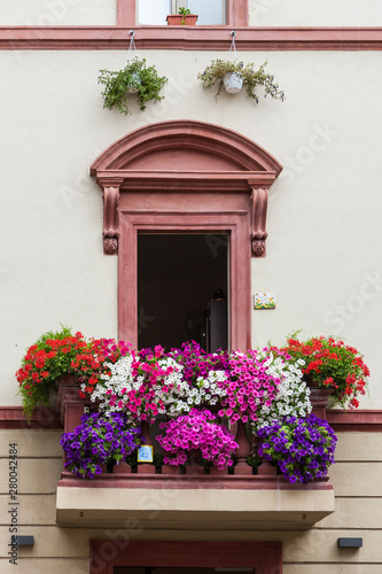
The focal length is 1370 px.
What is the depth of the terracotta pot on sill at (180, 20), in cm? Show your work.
Edge pixels: (166, 20), (197, 20)
True size ≈ 33.9 cm
Apparent size = 197 - 166 = 31 px
Depth = focal length * true size / apparent size = 1370 * 33.9 / 31 = 1498.2 cm
